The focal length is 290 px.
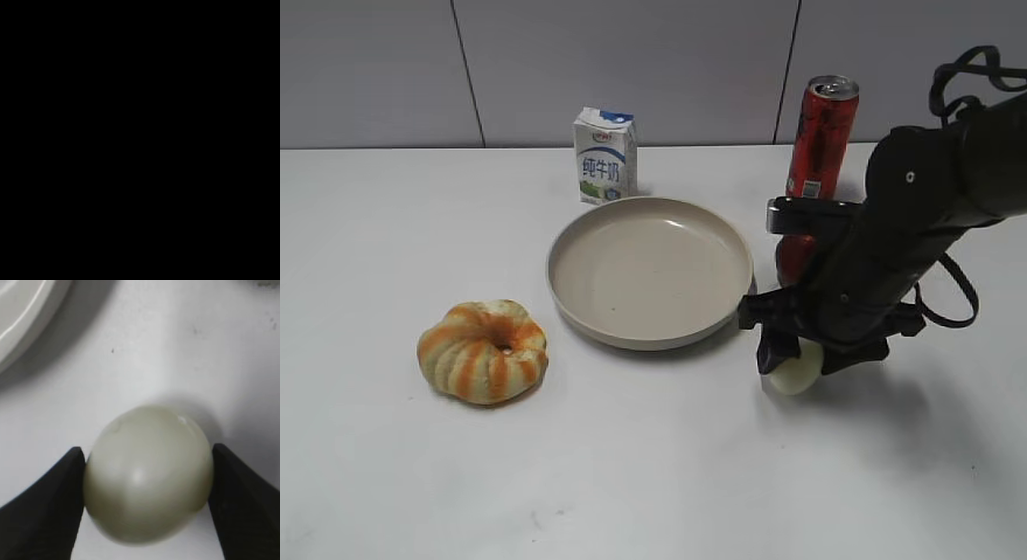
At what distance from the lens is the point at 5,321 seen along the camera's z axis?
13.6cm

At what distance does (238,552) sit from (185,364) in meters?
0.08

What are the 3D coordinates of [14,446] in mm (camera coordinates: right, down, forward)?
(-69, 15, 163)

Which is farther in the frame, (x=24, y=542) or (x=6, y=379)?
(x=6, y=379)

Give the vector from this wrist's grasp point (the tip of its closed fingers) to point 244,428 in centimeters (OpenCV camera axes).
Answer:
(4.4, -1.7, 0.7)

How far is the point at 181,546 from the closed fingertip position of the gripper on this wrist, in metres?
0.06

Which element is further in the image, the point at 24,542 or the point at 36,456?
the point at 36,456

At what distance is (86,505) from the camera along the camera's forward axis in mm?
106

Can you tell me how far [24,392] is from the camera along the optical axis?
0.493 feet

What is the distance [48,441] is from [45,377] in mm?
35

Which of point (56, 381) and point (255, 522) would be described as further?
point (56, 381)

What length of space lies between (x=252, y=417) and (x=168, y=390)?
4.0 centimetres

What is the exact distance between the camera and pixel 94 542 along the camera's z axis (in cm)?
16.7

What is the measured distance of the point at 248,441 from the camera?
13.1cm

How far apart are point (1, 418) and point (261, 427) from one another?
0.438ft

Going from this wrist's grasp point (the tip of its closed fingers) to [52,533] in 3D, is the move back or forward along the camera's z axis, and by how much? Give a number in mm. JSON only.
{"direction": "back", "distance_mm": 41}

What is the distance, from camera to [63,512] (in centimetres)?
9.1

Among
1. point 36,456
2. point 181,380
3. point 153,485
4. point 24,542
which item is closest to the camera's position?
point 24,542

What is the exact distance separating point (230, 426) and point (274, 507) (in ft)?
0.19

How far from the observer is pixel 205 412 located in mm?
131

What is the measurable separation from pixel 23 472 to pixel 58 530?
0.09 m

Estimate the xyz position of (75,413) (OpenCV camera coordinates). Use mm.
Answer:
(-33, -3, 147)

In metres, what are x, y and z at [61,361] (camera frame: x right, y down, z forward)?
(-0.038, -0.028, 0.140)

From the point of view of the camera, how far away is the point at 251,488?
84 mm

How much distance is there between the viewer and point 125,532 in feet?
0.32

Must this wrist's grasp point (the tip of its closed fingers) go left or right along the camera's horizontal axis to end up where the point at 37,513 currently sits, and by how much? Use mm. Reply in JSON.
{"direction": "left", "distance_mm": 30}

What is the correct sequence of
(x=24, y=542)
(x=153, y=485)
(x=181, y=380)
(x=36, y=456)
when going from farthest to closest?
(x=36, y=456) > (x=181, y=380) > (x=153, y=485) > (x=24, y=542)
